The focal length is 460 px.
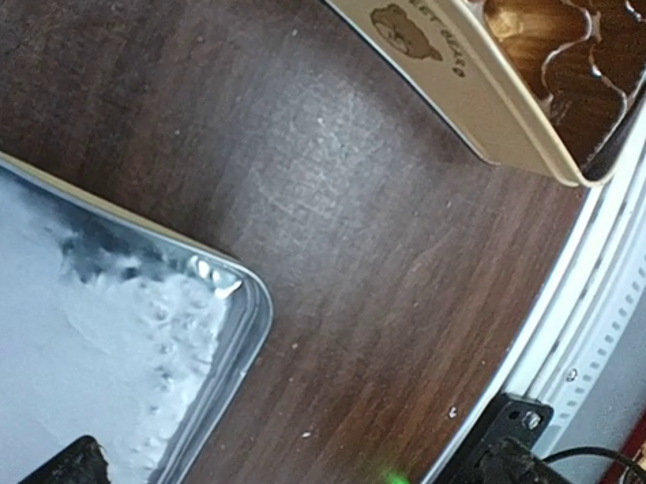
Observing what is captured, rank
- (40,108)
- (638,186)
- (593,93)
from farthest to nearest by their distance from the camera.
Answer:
(638,186) > (593,93) > (40,108)

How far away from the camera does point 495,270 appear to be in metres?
0.222

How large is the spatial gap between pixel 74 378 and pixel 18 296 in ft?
0.127

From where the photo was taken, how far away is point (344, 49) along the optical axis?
15.7 centimetres

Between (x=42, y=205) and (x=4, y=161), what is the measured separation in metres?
0.019

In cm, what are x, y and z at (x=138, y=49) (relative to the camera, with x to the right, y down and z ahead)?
(-5.8, -6.2, 13.0)

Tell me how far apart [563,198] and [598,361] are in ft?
0.503

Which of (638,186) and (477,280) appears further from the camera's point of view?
(638,186)

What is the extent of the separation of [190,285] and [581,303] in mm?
243

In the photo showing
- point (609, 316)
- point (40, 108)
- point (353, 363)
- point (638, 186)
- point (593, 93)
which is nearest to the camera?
point (40, 108)

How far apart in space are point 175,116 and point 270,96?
0.034 m

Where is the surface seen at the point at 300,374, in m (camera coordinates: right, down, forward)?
(-0.009, 0.057, 0.193)

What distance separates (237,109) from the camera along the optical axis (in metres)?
0.149

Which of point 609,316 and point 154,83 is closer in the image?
point 154,83

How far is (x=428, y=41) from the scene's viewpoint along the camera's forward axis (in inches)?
5.19

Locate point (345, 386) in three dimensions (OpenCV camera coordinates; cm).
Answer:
(1.1, 6.7, 20.5)

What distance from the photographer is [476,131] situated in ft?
0.555

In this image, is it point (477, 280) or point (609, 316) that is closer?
point (477, 280)

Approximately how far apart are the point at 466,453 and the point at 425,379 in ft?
0.256

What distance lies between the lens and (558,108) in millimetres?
179

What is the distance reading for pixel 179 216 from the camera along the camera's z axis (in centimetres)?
15.2

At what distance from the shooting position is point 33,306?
137 millimetres

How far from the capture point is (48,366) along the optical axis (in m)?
0.146
